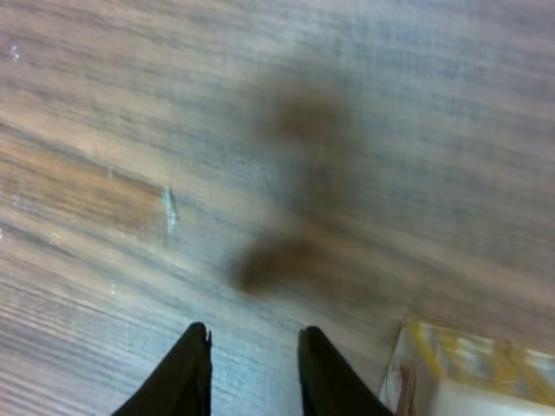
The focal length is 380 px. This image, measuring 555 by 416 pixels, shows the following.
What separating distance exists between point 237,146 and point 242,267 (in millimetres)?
36

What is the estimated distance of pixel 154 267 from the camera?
0.115 m

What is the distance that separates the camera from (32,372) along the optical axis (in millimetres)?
126

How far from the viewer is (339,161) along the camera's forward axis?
0.346 ft

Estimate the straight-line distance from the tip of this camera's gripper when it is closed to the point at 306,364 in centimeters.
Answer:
1.6

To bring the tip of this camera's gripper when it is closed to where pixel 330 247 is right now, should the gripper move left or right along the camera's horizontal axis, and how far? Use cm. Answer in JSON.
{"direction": "right", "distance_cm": 1.9}

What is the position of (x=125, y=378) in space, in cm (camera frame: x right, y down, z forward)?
(-5.1, 5.7, 12.4)

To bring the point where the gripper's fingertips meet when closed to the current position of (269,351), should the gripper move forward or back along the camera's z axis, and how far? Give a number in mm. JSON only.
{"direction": "forward", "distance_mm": 23}

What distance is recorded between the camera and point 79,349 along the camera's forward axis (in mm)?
123

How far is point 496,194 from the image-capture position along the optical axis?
0.342 feet

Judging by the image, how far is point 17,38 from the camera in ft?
0.346

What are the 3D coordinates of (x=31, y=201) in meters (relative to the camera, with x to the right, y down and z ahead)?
(-0.077, -0.002, 0.114)

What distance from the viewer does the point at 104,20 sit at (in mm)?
103

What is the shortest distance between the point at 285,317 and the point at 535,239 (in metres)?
0.074

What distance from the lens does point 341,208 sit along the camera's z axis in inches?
4.25

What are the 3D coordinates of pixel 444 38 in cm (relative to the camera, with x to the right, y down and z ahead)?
(4.3, -4.4, 9.8)

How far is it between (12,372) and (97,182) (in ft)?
0.253

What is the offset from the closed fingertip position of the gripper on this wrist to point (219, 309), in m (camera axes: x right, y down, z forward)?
(-0.015, -0.003, 0.022)

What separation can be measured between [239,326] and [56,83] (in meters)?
0.091

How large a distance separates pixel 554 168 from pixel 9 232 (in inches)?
6.37

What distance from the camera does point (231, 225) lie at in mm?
111
